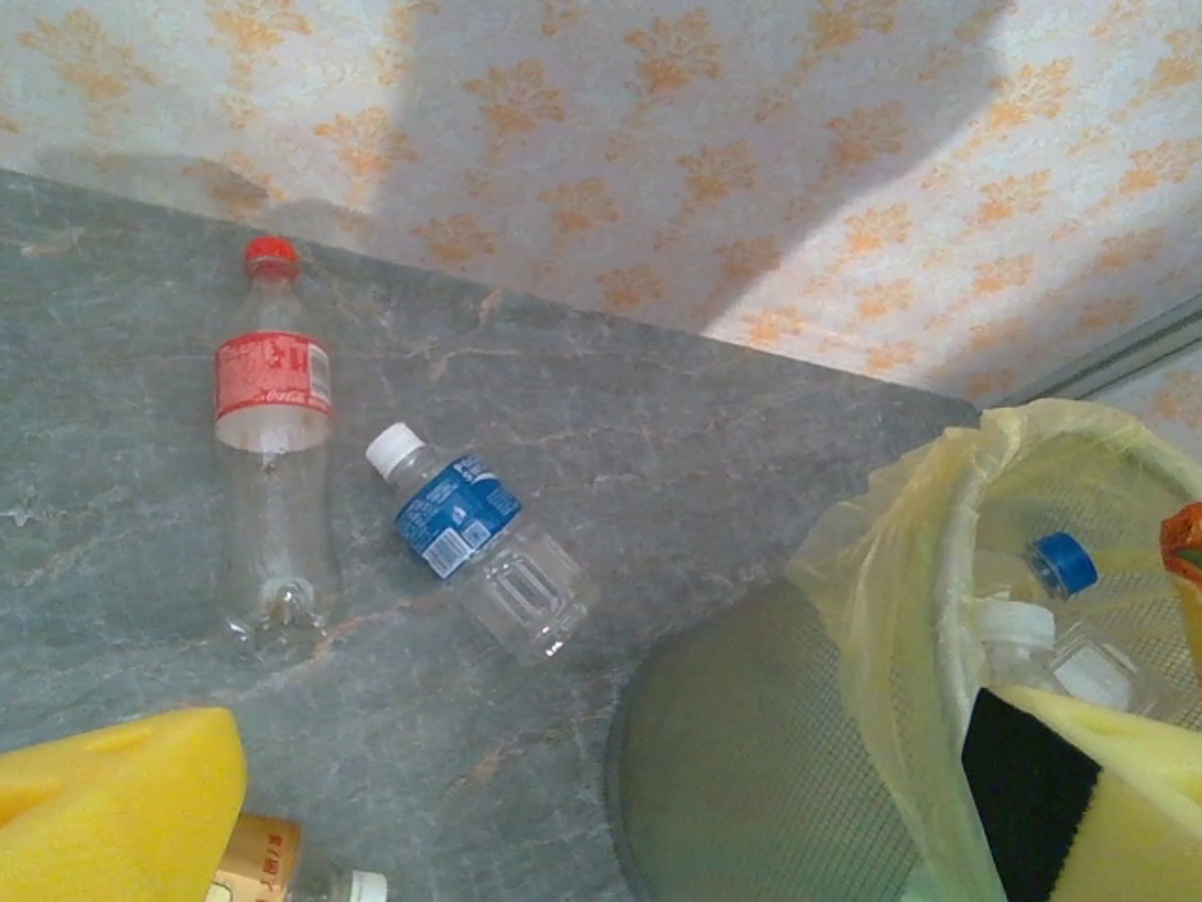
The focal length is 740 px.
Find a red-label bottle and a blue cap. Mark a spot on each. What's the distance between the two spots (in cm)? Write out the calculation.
Red-label bottle: at (275, 470), depth ≈ 39.5 cm
Blue cap: at (1063, 560), depth ≈ 36.4 cm
Gap across the image ≈ 40.7 cm
Depth gap = 39.5 - 36.4 = 3.1 cm
Distance = sqrt(gap across the image^2 + depth gap^2) = sqrt(40.7^2 + 3.1^2) = 40.8 cm
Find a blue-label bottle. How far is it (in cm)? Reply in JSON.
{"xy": [479, 545], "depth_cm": 41.0}
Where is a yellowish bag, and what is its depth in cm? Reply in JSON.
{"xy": [881, 564], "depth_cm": 26.3}
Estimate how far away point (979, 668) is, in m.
0.22
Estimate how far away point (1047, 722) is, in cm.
7.7
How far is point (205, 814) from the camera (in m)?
0.09
